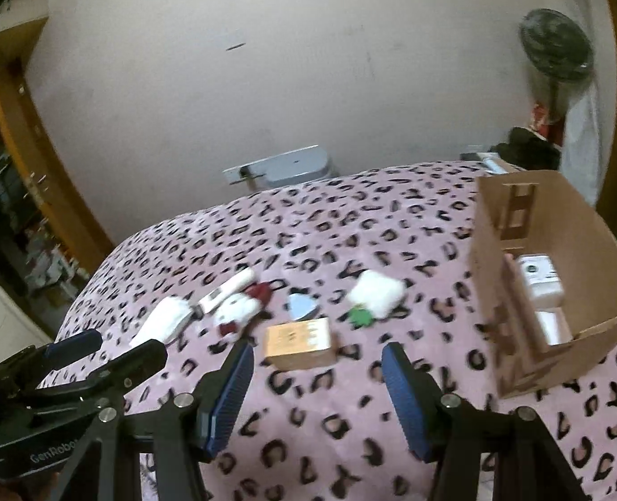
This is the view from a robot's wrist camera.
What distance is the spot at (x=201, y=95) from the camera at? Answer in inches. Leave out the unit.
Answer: 43.2
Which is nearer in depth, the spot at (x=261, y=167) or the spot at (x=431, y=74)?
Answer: spot at (x=431, y=74)
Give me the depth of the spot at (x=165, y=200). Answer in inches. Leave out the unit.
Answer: 58.8
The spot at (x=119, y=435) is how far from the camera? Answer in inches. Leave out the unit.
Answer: 2.1
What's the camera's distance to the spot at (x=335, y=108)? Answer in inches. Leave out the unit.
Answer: 44.6
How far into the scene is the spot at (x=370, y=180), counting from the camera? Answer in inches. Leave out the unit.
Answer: 25.7
